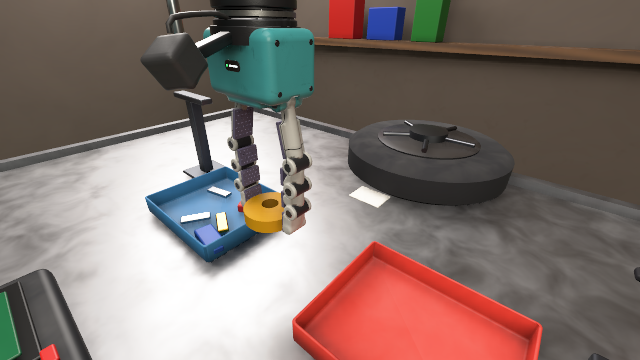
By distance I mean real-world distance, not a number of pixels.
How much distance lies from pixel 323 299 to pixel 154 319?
0.176 meters

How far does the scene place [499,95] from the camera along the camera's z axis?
3.979 ft

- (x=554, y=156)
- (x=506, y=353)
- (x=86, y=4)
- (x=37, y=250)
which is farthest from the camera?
(x=86, y=4)

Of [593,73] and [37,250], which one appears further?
[593,73]

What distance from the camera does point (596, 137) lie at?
1.063 meters

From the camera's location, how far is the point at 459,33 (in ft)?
4.355

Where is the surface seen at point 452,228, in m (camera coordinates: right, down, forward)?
(0.201, 0.074, 0.428)

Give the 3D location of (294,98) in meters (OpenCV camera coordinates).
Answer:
(-0.020, -0.065, 0.226)

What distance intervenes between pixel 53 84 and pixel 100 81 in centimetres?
20.6

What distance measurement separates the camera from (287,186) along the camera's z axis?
0.818 feet

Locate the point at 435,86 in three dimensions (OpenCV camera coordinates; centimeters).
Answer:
(56.0, -45.3, 136.8)

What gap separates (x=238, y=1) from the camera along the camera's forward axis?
0.186m

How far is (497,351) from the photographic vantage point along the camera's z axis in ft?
0.863

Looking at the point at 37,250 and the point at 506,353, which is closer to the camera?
the point at 506,353

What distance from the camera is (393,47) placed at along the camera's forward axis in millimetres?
1381

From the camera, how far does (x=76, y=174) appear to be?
1.872 feet

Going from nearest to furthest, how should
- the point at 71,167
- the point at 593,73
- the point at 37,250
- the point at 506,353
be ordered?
the point at 506,353 < the point at 37,250 < the point at 71,167 < the point at 593,73

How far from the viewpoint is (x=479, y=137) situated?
59.8cm

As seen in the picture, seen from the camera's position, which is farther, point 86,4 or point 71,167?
point 86,4

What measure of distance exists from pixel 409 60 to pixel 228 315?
143.5 centimetres

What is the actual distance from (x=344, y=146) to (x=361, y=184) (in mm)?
196

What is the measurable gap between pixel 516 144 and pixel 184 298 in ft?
4.595

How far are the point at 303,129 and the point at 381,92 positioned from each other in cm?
89.6
